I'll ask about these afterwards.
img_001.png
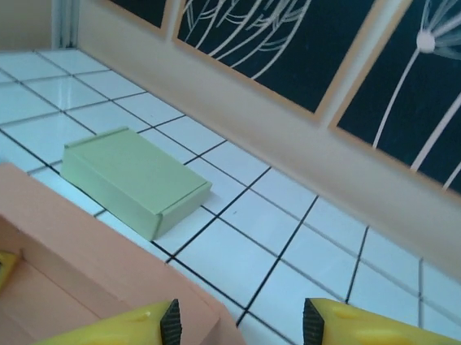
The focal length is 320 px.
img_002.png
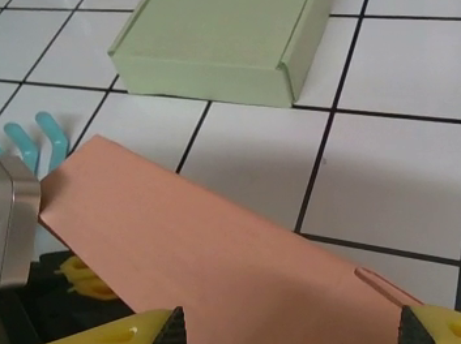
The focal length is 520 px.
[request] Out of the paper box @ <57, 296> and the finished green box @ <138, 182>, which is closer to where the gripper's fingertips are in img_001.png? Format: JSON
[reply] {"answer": "paper box"}
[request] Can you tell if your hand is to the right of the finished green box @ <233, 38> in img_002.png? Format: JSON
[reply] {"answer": true}
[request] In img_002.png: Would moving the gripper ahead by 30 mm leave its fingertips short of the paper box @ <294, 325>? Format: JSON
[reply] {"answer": false}
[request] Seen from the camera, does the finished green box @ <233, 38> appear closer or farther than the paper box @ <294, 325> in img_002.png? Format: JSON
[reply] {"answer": "farther"}
